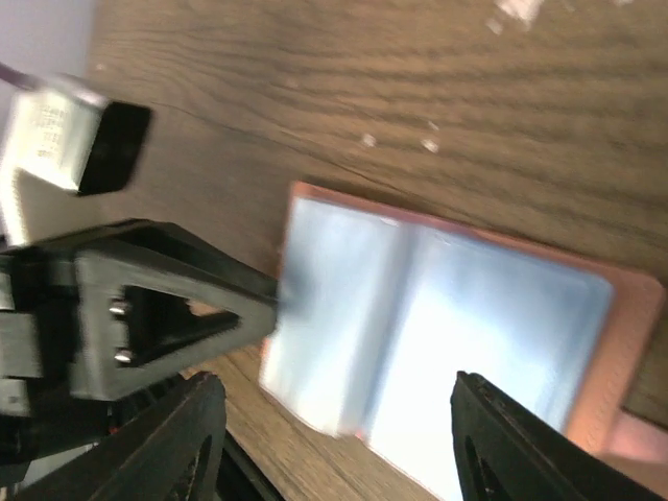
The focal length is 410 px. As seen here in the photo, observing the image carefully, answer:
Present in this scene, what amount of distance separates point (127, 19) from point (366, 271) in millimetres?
385

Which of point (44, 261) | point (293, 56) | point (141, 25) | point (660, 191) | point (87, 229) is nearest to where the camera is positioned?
point (660, 191)

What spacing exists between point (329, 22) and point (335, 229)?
0.362 ft

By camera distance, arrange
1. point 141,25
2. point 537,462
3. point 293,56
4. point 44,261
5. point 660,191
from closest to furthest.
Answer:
point 537,462, point 660,191, point 44,261, point 293,56, point 141,25

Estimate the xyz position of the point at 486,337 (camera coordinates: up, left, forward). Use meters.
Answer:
(-0.030, -0.053, 0.140)

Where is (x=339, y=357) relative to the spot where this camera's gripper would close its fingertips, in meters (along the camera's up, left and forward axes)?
(-0.012, -0.002, 0.082)

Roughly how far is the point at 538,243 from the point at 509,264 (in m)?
0.013

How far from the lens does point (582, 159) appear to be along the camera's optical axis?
5.11 inches

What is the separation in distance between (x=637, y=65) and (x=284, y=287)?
0.159m

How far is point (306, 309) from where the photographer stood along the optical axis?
192mm

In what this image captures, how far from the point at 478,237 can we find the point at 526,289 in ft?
0.086

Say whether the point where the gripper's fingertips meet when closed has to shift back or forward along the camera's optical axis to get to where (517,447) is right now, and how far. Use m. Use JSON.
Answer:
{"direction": "back", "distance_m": 0.029}

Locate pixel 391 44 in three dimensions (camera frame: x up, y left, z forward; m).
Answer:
(0.092, -0.027, 0.182)

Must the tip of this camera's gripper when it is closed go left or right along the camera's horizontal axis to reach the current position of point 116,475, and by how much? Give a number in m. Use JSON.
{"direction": "left", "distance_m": 0.031}

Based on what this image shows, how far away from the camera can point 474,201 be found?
154 mm

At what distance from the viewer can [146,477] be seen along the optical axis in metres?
0.063

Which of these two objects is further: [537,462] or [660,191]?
[660,191]

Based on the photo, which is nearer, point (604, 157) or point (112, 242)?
point (604, 157)

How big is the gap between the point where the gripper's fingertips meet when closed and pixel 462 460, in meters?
0.031

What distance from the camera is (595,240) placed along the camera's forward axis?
0.127 m

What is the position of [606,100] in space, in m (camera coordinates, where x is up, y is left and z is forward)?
(0.047, -0.086, 0.126)

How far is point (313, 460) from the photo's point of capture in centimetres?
20.9

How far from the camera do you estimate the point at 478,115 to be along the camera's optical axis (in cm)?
15.4

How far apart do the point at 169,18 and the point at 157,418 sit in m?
0.358

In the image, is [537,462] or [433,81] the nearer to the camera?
[537,462]

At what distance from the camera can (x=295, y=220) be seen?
19.6 cm

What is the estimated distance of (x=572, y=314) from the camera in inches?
4.87
